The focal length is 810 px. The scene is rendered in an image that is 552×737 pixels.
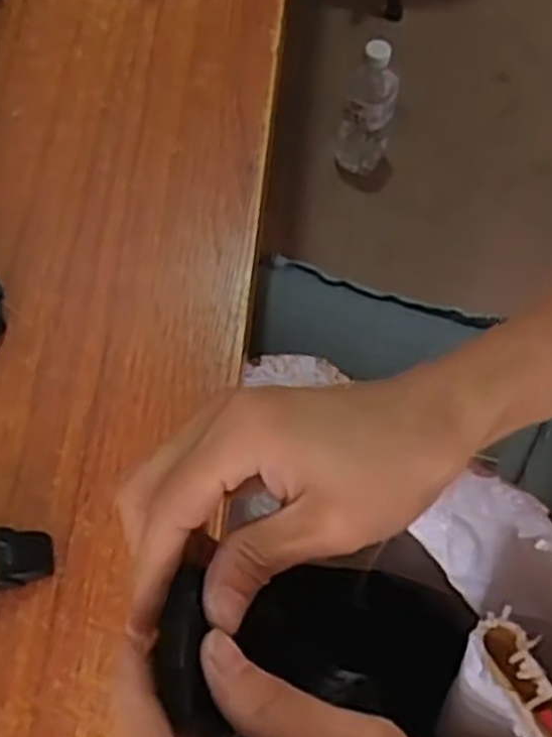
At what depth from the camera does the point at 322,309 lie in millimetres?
539

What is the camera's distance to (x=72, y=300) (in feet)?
1.275

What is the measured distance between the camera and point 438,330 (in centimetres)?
52.4

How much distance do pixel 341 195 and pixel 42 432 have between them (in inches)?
32.52

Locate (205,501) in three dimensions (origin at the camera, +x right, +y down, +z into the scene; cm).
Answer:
(-2.2, 4.1, 25.4)

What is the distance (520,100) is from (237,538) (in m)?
1.071

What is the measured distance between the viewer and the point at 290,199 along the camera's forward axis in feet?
3.598

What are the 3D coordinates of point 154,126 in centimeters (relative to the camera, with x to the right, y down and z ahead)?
(-6.6, -13.1, 42.5)

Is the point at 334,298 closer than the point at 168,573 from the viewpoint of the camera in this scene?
No

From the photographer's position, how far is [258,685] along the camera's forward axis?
239 millimetres

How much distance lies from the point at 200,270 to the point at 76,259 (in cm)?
6.3

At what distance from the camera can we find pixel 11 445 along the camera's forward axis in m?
0.361

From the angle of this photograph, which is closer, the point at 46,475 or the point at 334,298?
the point at 46,475

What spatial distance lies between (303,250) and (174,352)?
75.3cm

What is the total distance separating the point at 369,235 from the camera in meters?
1.129

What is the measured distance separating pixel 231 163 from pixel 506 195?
0.835m

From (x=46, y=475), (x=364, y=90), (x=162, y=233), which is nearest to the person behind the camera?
(x=46, y=475)

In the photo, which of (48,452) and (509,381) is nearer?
(509,381)

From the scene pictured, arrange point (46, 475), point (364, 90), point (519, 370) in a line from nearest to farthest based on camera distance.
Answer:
point (519, 370)
point (46, 475)
point (364, 90)

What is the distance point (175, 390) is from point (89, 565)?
8.4cm

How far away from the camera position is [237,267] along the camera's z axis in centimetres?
39.4

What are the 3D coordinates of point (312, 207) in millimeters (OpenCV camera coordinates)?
(50, -222, 1107)

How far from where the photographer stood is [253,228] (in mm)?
406
